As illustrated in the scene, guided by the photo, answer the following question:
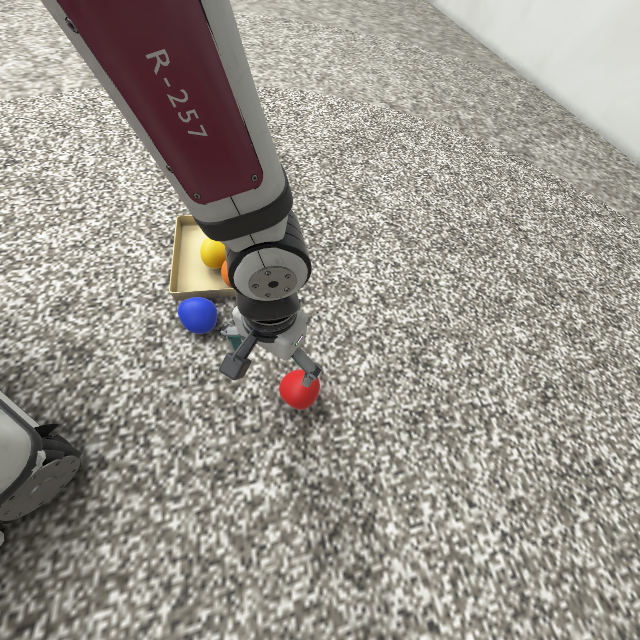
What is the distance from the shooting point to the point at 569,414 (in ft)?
2.03

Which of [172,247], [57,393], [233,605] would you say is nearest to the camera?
[233,605]

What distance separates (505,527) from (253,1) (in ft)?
9.89

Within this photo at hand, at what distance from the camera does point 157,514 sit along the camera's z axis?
444mm

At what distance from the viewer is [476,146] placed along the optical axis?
1201mm

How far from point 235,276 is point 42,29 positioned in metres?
2.10

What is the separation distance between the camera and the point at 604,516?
20.58 inches

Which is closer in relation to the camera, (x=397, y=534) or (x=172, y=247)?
(x=397, y=534)

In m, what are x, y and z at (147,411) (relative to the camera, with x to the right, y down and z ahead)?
(-0.334, 0.177, 0.518)

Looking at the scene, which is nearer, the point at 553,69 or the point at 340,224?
the point at 340,224

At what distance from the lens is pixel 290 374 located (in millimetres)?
529

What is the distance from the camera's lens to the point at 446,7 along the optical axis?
2.27 metres

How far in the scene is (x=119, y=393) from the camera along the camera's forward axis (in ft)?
1.73

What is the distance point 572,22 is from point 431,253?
1886 mm

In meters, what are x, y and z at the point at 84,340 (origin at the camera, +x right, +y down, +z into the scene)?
(-0.502, 0.044, 0.570)

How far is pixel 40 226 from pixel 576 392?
142.1cm

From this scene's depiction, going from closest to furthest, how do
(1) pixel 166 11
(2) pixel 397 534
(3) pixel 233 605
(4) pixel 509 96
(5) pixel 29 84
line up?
1. (1) pixel 166 11
2. (3) pixel 233 605
3. (2) pixel 397 534
4. (5) pixel 29 84
5. (4) pixel 509 96

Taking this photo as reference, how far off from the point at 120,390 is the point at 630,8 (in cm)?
256.0

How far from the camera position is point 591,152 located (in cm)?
131.1

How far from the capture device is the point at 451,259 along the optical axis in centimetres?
82.5

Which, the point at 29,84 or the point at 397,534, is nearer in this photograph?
the point at 397,534

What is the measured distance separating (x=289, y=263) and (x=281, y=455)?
426mm

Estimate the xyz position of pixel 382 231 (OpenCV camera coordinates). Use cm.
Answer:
(19.9, -28.1, 85.0)
